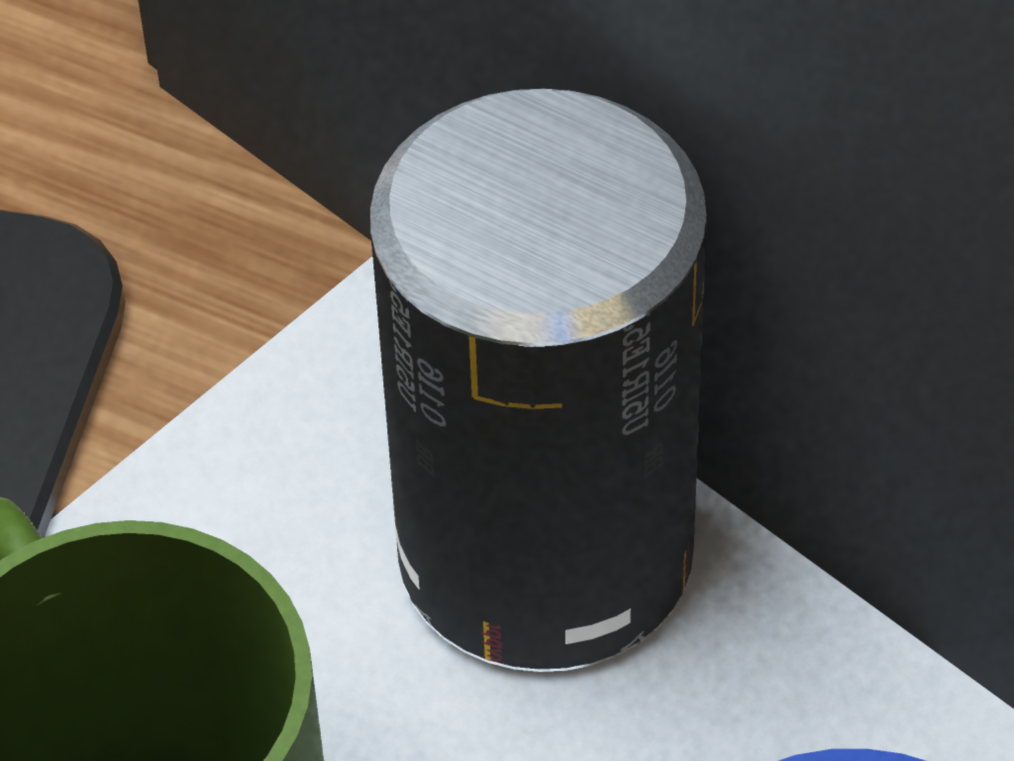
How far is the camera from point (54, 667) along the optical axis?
0.652m

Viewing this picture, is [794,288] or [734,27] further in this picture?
[794,288]

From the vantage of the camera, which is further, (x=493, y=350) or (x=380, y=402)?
(x=380, y=402)

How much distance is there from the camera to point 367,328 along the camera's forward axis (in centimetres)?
77.8

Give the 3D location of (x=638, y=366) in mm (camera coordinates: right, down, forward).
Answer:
(26, -3, 638)

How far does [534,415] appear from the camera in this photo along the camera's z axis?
25.23 inches

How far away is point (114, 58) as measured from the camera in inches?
32.90

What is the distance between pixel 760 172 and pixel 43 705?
0.587ft

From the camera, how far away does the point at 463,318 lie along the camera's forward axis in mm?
625

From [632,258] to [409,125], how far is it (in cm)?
12.9

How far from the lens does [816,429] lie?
69.8 centimetres

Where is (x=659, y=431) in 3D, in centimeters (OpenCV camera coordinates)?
(3.1, 1.0, 66.2)

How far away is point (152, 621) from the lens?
64.9 centimetres

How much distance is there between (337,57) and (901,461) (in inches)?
6.57

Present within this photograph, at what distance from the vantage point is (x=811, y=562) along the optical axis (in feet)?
2.408

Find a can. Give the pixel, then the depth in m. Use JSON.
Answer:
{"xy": [542, 373], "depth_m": 0.630}

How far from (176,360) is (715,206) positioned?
6.33 inches

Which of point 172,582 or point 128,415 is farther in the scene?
point 128,415
